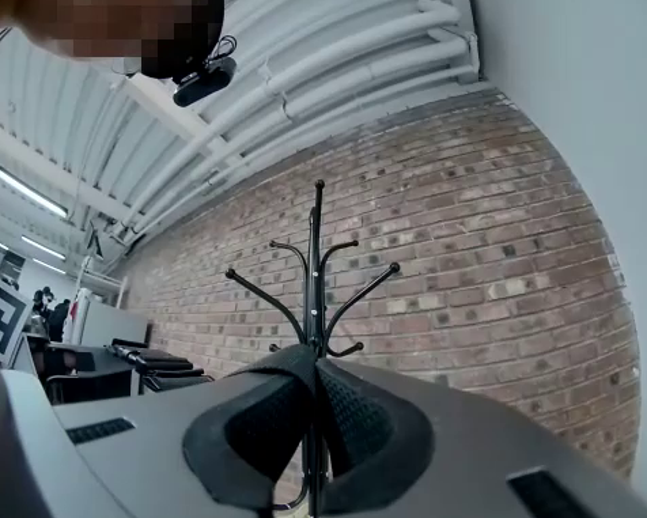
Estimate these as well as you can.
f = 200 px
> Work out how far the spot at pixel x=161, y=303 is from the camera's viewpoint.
139.4 cm
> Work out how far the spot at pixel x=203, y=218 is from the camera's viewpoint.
155.1 cm
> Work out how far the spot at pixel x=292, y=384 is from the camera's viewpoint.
8.2 cm
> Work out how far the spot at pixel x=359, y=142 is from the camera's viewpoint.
102.6 cm
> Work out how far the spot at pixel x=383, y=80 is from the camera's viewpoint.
82.9 cm
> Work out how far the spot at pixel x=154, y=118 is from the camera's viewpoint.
119.6 cm
